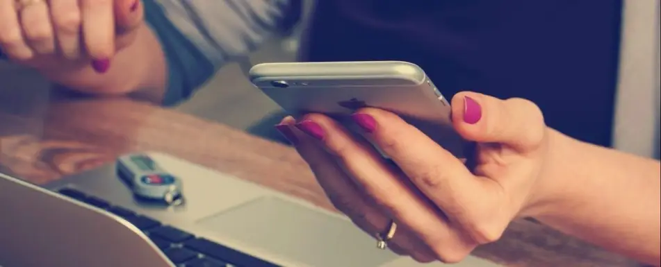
Not the pixel distance, the real one: how far is the surface at (394, 204) from the key fob on table at (149, 179)? Reply in plain English. Close to 17.0cm.
How far does the surface at (552, 204) lie from the point of view of this shot? Reply in plain English. I'd estimate 63.7cm.
Is it the key fob on table at (149, 179) or the surface at (394, 204) that's farther from the camera? Reply in plain English. The key fob on table at (149, 179) is the farther one.
Who's farther from the camera here, the surface at (23, 41) or the surface at (240, 225)? Reply in plain English. The surface at (23, 41) is the more distant one.
What is the direct line distance between the surface at (552, 204) and the surface at (240, 225)? Reply in plain English. 18.2cm or so.
